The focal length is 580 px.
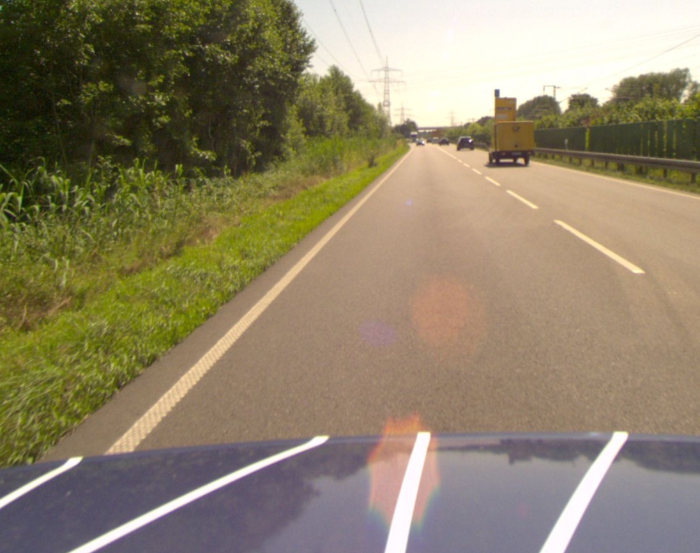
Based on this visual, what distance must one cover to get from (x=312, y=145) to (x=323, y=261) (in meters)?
21.5

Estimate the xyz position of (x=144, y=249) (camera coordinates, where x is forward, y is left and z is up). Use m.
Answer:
(9.98, 3.23, 0.50)

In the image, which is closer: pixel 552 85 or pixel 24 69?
pixel 24 69

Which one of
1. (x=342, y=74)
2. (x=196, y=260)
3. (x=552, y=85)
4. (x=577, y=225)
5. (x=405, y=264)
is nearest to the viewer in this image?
(x=405, y=264)

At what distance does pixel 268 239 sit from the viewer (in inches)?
374

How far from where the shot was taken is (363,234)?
10.4 meters

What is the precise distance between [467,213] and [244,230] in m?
4.58

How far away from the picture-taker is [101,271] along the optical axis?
7.67 m

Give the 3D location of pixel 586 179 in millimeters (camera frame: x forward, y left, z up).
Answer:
(19452, -8386, 3277)

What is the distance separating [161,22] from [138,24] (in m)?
0.43

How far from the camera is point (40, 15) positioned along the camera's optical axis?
1097cm

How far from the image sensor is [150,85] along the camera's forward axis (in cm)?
1263

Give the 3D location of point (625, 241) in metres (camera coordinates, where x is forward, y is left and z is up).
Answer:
(8.59, -4.26, 0.50)

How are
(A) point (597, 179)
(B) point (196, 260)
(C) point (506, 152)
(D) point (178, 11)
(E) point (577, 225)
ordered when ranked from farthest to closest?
(C) point (506, 152), (A) point (597, 179), (D) point (178, 11), (E) point (577, 225), (B) point (196, 260)

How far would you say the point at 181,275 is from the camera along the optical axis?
744 centimetres

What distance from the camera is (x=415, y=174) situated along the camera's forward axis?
25549 mm

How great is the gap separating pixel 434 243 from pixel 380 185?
1141 centimetres

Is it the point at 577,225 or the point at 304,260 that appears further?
the point at 577,225

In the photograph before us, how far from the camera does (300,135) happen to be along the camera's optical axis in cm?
2913

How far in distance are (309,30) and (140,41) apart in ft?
45.4

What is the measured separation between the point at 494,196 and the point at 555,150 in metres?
17.5

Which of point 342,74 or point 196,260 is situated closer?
point 196,260

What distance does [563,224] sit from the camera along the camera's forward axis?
34.0 ft
